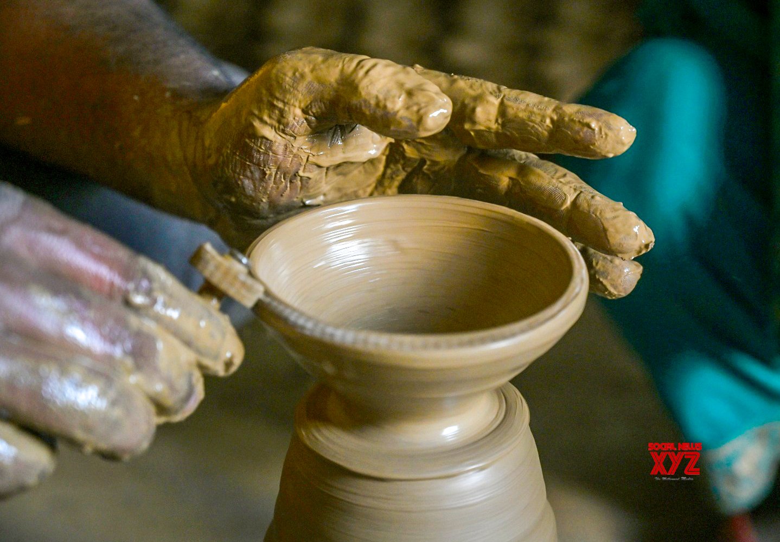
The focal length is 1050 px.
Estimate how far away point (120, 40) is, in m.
0.547
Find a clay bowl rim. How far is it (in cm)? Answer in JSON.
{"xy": [422, 339], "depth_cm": 35.3}
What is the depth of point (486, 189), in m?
0.490
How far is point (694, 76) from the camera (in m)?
0.524
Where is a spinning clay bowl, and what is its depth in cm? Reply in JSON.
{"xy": [417, 295], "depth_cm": 45.4}
